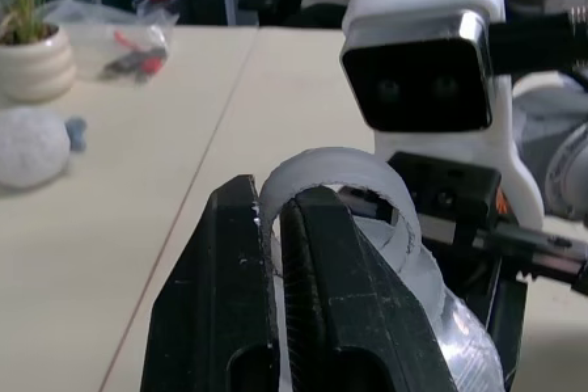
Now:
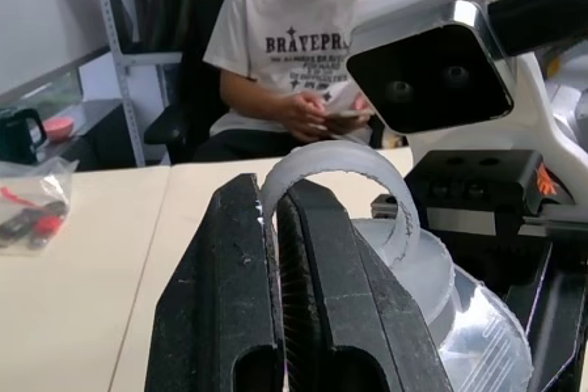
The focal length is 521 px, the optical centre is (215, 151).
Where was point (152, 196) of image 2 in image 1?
[239, 52]
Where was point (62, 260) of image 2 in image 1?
[161, 94]
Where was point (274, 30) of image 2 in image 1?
out of view
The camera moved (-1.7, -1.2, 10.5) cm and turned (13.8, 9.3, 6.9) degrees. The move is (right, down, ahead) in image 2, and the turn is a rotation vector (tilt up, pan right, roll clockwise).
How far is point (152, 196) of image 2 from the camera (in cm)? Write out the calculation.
In image 1: (239, 52)
Lens distortion: small
With the camera's turn undone = (239, 52) rotated by (-13.8, -9.3, -6.9) degrees = (150, 181)
Shift in y = 181 - 196 = -15 px
Pixels from centre = 181 - 151 = 30 px
Depth = (focal length * move down - pixels from centre * move ahead) / shift = (521 * (-1.2) - 30 * 10.5) / (-15) = (-625.2 - 315) / (-15) = -940.2 / (-15) = 62.7 cm
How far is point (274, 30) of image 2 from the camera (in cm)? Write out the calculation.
In image 1: out of view, so can't triangulate
Depth ≈ 119.7 cm
